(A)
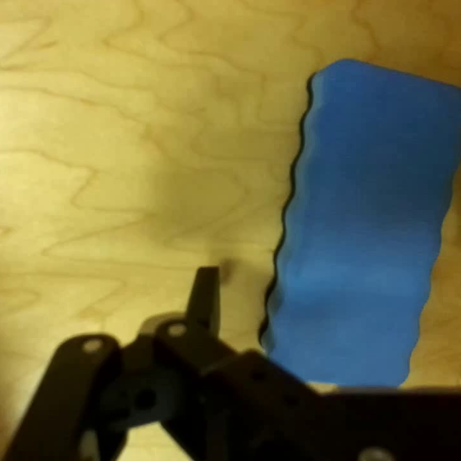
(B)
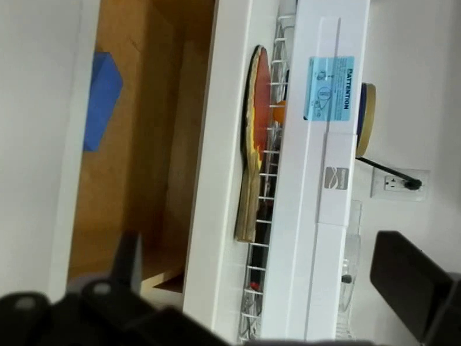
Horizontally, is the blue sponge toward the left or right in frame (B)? left
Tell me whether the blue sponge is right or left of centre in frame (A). right
